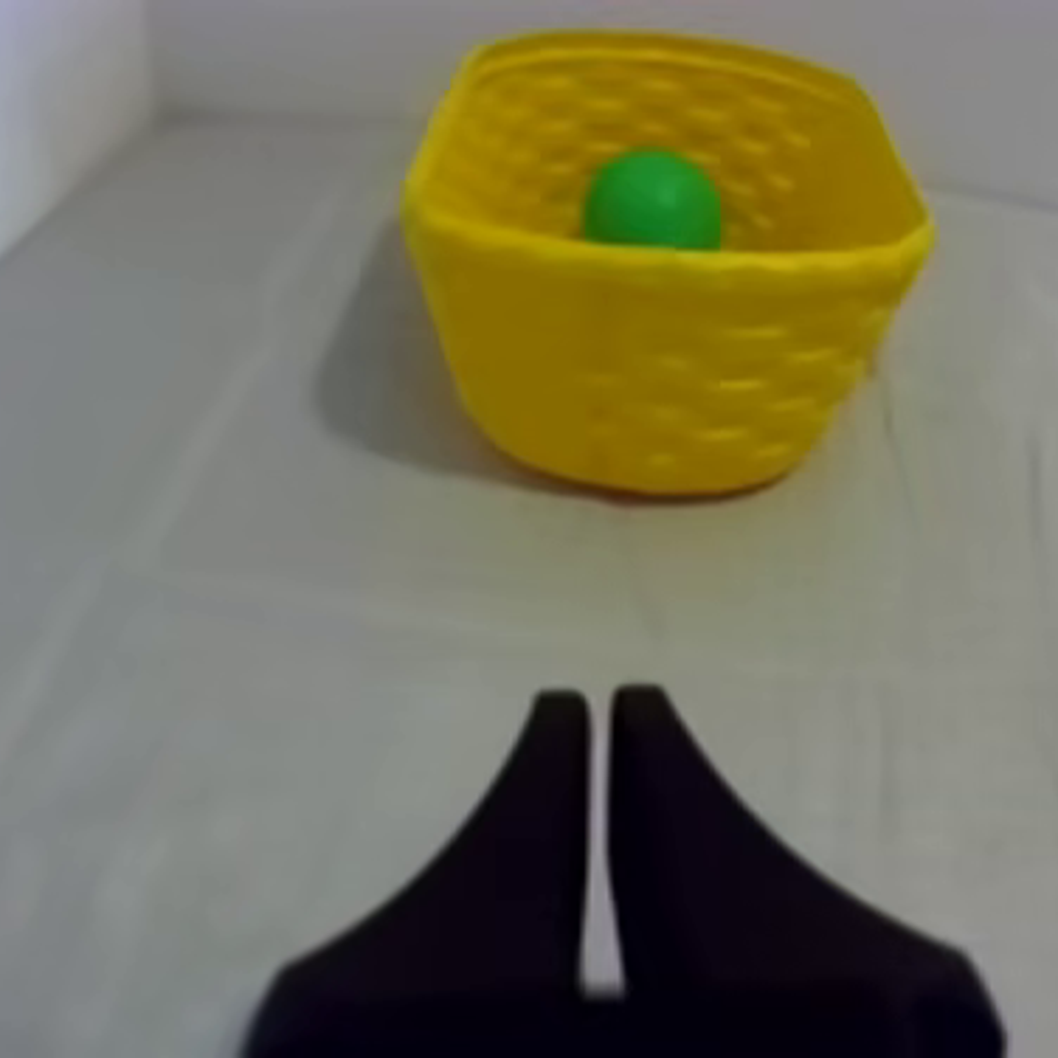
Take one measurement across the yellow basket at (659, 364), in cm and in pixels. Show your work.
Real size ≈ 17.3 cm
Edge pixels: (407, 222), (896, 303)
Size in the image = sqrt((896 - 407)^2 + (303 - 222)^2) = 496 px
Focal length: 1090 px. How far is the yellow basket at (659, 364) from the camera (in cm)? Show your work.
Depth = focal length * real size / size in the image = 1090 * 17.3 / 496 = 38.0 cm
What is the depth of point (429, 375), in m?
0.489
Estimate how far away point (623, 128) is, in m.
0.520
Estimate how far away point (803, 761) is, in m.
0.348
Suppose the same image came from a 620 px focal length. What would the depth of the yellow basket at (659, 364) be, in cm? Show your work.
Depth = focal length * real size / size in the image = 620 * 17.3 / 496 = 21.6 cm
